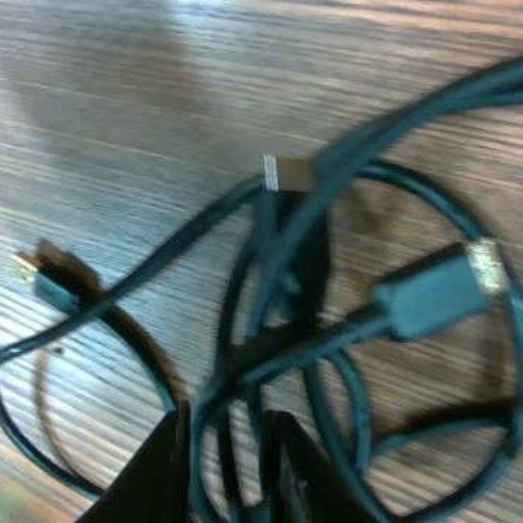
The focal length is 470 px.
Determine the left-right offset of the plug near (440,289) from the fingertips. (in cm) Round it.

4 centimetres to the right

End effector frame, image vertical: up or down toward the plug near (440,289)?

up

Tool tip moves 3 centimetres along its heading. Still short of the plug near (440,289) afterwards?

no

